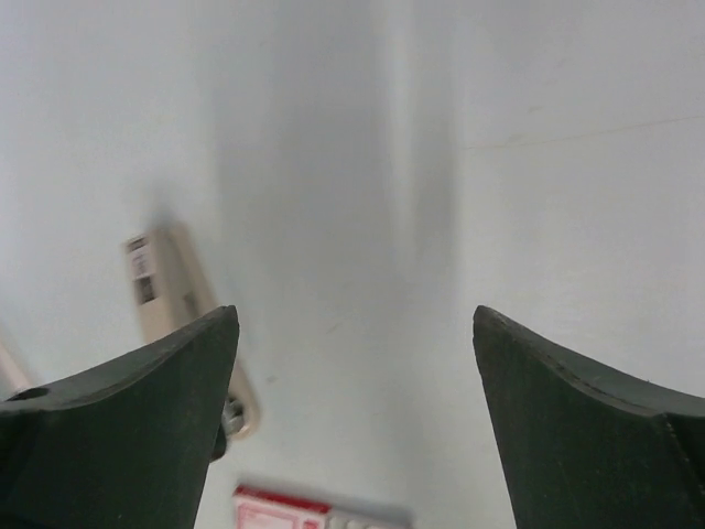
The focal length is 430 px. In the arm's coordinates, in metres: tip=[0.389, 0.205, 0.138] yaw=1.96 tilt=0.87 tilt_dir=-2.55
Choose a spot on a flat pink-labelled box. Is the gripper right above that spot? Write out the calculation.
Flat pink-labelled box: at (320, 509)
Spot straight below the gripper: (400, 286)
Offset right in the picture ≈ -0.057 m
Offset up in the picture ≈ -0.153 m
Picture right, in the arm's axes = (cos(yaw), sin(yaw)) = (cos(1.96), sin(1.96)) = (-0.379, 0.925)
Picture up, in the arm's axes = (-sin(yaw), cos(yaw)) = (-0.925, -0.379)
Move = offset right * picture right + offset up * picture up = -0.057 * (-0.379, 0.925) + (-0.153) * (-0.925, -0.379) = (0.163, 0.005) m
Goal = tip + move = (0.389, 0.205) + (0.163, 0.005) = (0.552, 0.210) m
Distance to move = sqrt(0.163^2 + 0.005^2) = 0.163 m
Lined up (within 0.02 m)? 0.163 >= 0.02, so no
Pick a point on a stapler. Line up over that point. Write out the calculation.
Stapler: at (165, 280)
Spot straight below the gripper: (400, 286)
Offset right in the picture ≈ -0.138 m
Offset up in the picture ≈ 0.005 m
Picture right, in the arm's axes = (cos(yaw), sin(yaw)) = (cos(1.96), sin(1.96)) = (-0.379, 0.925)
Picture up, in the arm's axes = (-sin(yaw), cos(yaw)) = (-0.925, -0.379)
Move = offset right * picture right + offset up * picture up = -0.138 * (-0.379, 0.925) + 0.005 * (-0.925, -0.379) = (0.048, -0.130) m
Goal = tip + move = (0.389, 0.205) + (0.048, -0.130) = (0.437, 0.075) m
Distance to move = sqrt(0.048^2 + (-0.130)^2) = 0.139 m
Lined up before the move (within 0.02 m)? 0.139 >= 0.02, so no
